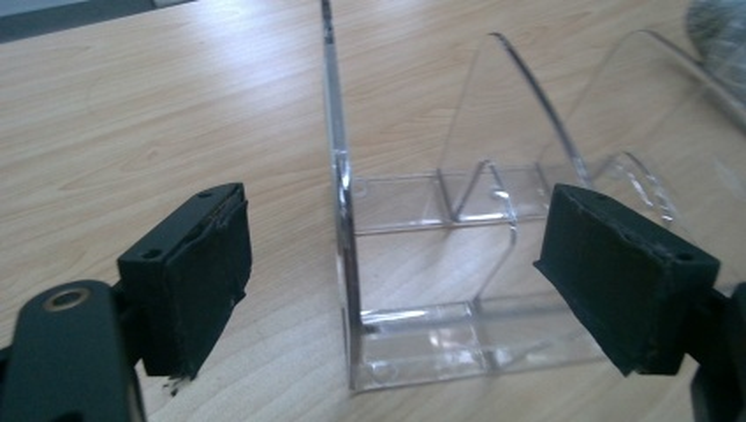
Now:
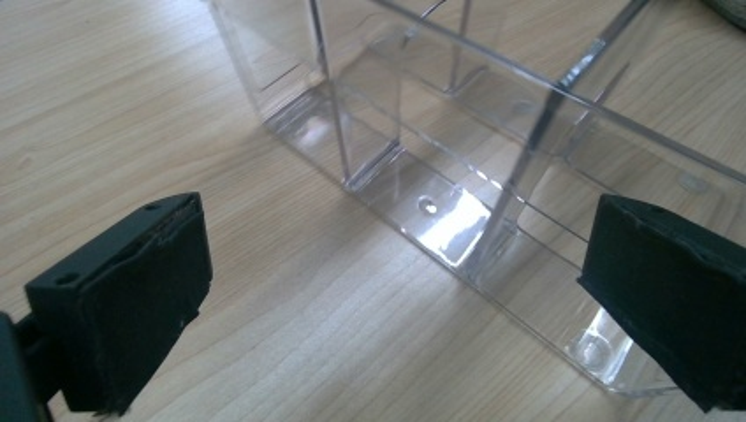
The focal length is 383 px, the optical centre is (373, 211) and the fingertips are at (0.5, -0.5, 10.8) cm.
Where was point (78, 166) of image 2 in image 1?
[195, 163]
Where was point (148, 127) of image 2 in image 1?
[251, 139]
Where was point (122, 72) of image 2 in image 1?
[229, 90]
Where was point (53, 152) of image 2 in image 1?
[175, 148]
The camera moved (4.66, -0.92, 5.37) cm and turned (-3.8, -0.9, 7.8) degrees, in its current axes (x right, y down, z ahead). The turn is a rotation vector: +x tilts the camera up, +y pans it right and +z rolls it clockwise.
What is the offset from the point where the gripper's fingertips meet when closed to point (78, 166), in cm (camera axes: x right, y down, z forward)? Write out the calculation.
Same point in image 1: (195, 163)
Lens distortion: small
Without the rotation = (195, 163) rotated by (3.8, 0.9, -7.8) degrees = (194, 162)
Parallax in x = 194 - 78 = 116 px
Pixels from centre = 194 - 373 = -179 px
Depth = (focal length * move right - pixels from centre * move ahead) / parallax = (383 * 4.66 - (-179) * 5.37) / 116 = (1784.78 - (-961.23)) / 116 = 2746.01 / 116 = 23.7 cm
Right of the camera ~ -18.5 cm
Down from the camera ~ -2.8 cm
Offset = (right, down, depth) - fingertips = (-18.5, -2.8, 23.7) - (0.5, -0.5, 10.8) = (-19.0, -2.3, 12.9) cm
Would closing now pinch that exact spot? no
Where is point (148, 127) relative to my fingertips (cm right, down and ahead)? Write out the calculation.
Same point in image 1: (251, 139)
Lens distortion: small
Without the rotation = (251, 139) rotated by (3.8, 0.9, -7.8) degrees = (246, 130)
Parallax in x = 246 - 148 = 98 px
Pixels from centre = 246 - 373 = -127 px
Depth = (focal length * move right - pixels from centre * move ahead) / parallax = (383 * 4.66 - (-127) * 5.37) / 98 = (1784.78 - (-681.99)) / 98 = 2466.77 / 98 = 25.2 cm
Right of the camera = (x - centre x) * depth / focal length = (148 - 373) * 25.2 / 383 = -14.8 cm
Down from the camera = (y - centre y) * depth / focal length = (127 - 211) * 25.2 / 383 = -5.5 cm
Offset = (right, down, depth) - fingertips = (-14.8, -5.5, 25.2) - (0.5, -0.5, 10.8) = (-15.3, -5.0, 14.4) cm
Would closing now pinch that exact spot? no
